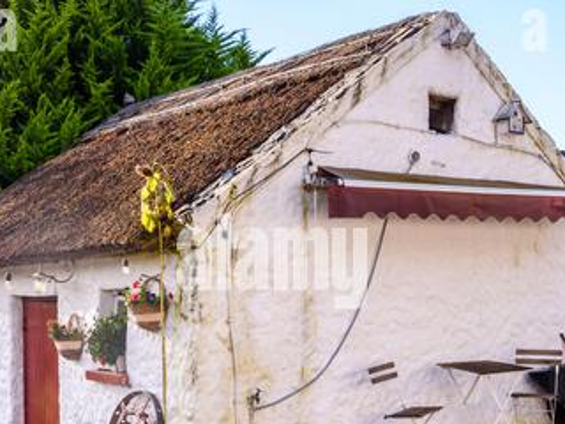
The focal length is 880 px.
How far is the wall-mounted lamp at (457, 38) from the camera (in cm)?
949.2
